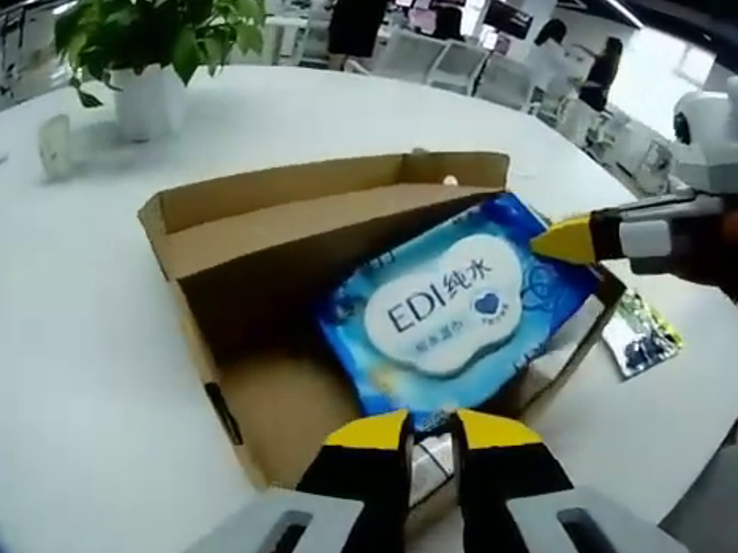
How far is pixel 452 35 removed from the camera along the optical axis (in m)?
2.178

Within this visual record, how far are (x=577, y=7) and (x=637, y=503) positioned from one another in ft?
24.808

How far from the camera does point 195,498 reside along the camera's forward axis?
5.89 inches

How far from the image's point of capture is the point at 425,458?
16.9 cm

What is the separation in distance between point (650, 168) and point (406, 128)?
16.061ft

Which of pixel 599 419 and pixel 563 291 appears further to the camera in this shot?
pixel 599 419

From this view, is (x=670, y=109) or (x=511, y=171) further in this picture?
(x=670, y=109)

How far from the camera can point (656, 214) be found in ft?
0.420

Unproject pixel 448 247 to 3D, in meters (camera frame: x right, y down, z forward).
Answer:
(0.053, -0.020, 0.221)

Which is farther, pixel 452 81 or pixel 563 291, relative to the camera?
pixel 452 81

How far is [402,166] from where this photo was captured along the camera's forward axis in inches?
15.71

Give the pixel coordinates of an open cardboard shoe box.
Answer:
(234, 245)

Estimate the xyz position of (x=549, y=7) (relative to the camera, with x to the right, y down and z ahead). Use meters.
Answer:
(3.124, -5.232, 4.130)

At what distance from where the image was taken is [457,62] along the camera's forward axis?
213.9 cm

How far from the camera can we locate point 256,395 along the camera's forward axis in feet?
0.672

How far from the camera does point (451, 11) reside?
81.92 inches

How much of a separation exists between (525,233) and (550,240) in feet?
0.077

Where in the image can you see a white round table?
[60, 348]

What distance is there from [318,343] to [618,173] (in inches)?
206.21
